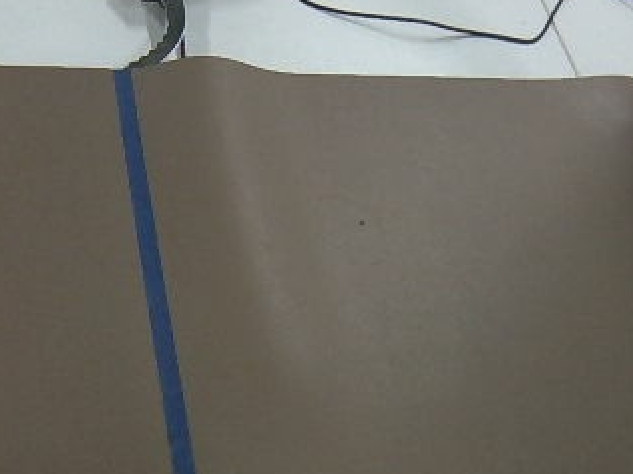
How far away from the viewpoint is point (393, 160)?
1.829 feet

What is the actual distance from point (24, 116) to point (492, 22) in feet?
1.511

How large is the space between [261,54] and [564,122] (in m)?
0.254

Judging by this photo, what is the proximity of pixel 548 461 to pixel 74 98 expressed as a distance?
32.6 cm

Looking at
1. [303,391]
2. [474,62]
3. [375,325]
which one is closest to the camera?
[303,391]

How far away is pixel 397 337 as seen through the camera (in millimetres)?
481

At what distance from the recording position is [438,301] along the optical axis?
1.642ft

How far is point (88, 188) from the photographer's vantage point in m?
0.499

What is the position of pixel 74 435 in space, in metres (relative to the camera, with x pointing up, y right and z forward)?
(-0.089, -0.109, 0.413)

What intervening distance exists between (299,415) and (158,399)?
6.8 centimetres

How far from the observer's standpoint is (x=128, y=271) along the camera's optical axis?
1.548 ft

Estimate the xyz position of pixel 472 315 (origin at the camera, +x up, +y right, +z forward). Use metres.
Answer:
(-0.043, 0.085, 0.500)

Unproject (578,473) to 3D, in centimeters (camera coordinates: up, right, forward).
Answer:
(-11.8, 13.1, 45.3)

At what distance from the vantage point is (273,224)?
1.672ft

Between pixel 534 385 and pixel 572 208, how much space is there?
5.26 inches

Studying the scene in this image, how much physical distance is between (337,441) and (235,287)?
0.098 meters

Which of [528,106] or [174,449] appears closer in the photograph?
[174,449]

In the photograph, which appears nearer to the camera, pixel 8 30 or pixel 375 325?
pixel 375 325

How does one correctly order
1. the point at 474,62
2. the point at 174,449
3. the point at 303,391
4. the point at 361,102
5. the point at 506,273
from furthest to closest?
1. the point at 474,62
2. the point at 361,102
3. the point at 506,273
4. the point at 303,391
5. the point at 174,449

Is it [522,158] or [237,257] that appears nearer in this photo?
[237,257]

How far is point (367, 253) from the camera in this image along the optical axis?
0.511m

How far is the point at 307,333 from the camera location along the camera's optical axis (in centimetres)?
47.1

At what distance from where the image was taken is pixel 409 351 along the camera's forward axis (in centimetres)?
47.7
